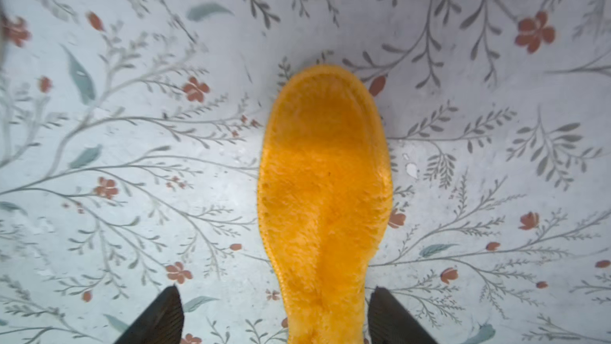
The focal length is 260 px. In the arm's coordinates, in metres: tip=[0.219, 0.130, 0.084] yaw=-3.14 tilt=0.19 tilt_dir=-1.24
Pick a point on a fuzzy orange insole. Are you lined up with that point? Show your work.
Fuzzy orange insole: pixel (324, 182)
Spot straight below the gripper: (284, 214)
Error right in the picture ≈ 0.023 m
Error up in the picture ≈ 0.018 m
Picture right, in the arm's axes = (cos(yaw), sin(yaw)) = (cos(-3.14), sin(-3.14)) = (-1.000, -0.002)
Picture up, in the arm's axes = (-sin(yaw), cos(yaw)) = (0.002, -1.000)
Move = error right × picture right + error up × picture up = 0.023 × (-1.000, -0.002) + 0.018 × (0.002, -1.000) = (-0.023, -0.018) m
Goal = tip + move = (0.219, 0.130) + (-0.023, -0.018) = (0.196, 0.112) m
Length of the move = √((-0.023)² + (-0.018)²) = 0.029 m
Lined up (within 0.02 m)? 0.029 ≥ 0.02, so no
